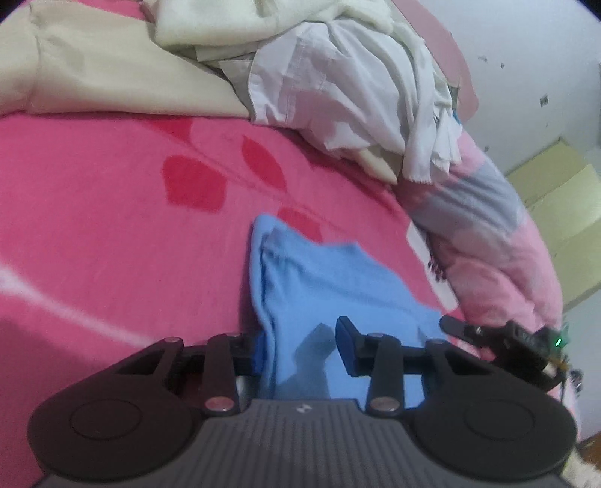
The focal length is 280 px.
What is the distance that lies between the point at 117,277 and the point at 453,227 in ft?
1.544

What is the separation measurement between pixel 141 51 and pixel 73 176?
0.144 metres

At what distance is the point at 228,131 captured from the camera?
0.216m

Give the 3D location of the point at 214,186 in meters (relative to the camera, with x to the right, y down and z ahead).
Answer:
(-0.055, -0.045, 0.174)

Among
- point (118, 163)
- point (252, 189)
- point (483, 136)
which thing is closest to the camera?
point (118, 163)

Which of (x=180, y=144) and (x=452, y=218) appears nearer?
(x=180, y=144)

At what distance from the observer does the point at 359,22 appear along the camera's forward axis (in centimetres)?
24.3

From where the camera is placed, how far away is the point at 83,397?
5.1cm

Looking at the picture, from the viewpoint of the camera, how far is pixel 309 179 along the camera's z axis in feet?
0.921

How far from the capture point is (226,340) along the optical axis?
9.8 centimetres

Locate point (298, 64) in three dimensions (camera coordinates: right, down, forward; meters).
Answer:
(-0.002, -0.189, 0.233)

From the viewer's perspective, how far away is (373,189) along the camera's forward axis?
1.260ft

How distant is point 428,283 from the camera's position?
39.8 cm

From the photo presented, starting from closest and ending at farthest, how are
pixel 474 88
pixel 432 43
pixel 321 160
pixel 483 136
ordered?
1. pixel 321 160
2. pixel 432 43
3. pixel 474 88
4. pixel 483 136

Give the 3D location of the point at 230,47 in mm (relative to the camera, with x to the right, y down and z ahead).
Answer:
(-67, -201, 212)

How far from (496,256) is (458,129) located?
0.781 ft

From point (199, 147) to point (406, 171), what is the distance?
0.288 metres

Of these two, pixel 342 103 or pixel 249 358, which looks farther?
pixel 342 103

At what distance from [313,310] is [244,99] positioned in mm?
215

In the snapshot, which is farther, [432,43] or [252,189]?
[432,43]

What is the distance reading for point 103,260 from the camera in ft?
0.322

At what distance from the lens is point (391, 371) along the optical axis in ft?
0.248

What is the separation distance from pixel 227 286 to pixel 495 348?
226 millimetres
